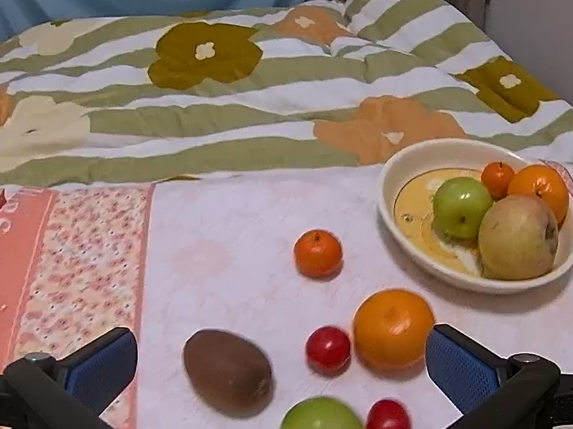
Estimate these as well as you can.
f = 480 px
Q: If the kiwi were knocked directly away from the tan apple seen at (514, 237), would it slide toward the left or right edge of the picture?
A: left
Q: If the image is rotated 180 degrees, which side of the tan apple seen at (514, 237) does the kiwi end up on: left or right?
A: right
